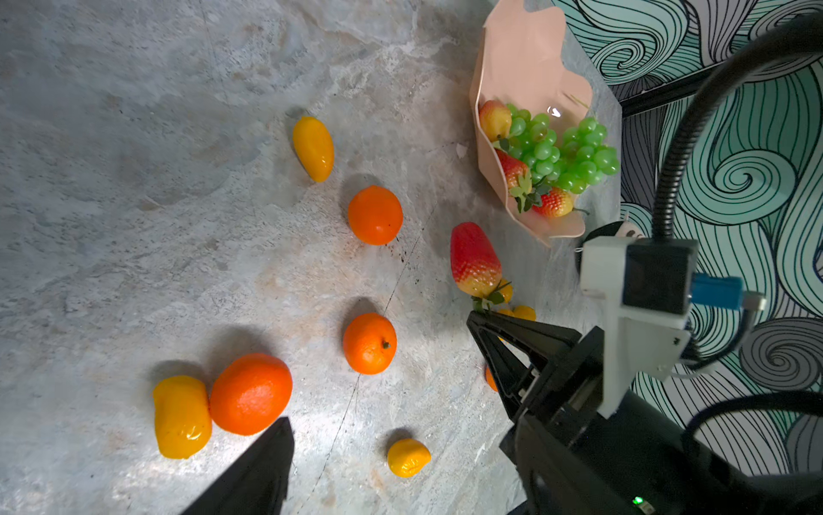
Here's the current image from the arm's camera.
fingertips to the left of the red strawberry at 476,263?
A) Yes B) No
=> A
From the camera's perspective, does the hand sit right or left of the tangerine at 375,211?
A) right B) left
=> A
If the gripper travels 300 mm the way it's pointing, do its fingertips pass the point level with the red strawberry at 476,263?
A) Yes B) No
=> A
